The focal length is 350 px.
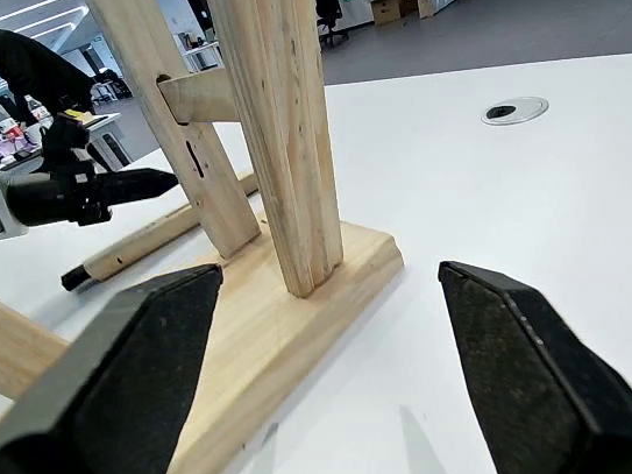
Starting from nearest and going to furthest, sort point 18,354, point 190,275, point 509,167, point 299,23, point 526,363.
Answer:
1. point 526,363
2. point 190,275
3. point 299,23
4. point 18,354
5. point 509,167

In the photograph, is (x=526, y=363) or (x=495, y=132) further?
(x=495, y=132)

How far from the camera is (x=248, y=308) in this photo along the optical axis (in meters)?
0.213

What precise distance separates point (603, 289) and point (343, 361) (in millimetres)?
135

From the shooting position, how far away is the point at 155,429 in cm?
6.6

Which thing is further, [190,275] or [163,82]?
[163,82]

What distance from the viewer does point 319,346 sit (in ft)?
0.635

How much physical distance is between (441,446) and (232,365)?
10.5cm

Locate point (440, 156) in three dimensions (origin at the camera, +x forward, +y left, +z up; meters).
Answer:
(0.334, -0.117, 0.075)

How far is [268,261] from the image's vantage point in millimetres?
249

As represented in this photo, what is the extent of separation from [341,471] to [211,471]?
0.205ft

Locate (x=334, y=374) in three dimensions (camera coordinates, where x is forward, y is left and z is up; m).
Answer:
(0.188, -0.010, -0.075)

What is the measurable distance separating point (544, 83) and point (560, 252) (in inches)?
10.43

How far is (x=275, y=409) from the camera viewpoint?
18.2cm

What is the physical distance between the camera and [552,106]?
331 mm

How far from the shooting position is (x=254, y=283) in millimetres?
231

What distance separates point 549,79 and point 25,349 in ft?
1.626

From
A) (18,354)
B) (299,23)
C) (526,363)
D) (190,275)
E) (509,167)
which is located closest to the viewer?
(526,363)

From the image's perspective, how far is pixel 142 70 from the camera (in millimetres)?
219

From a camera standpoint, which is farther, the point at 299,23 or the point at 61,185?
the point at 61,185

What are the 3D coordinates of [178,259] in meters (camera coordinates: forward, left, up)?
(0.362, 0.141, -0.023)

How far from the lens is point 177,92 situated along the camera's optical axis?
0.213 metres
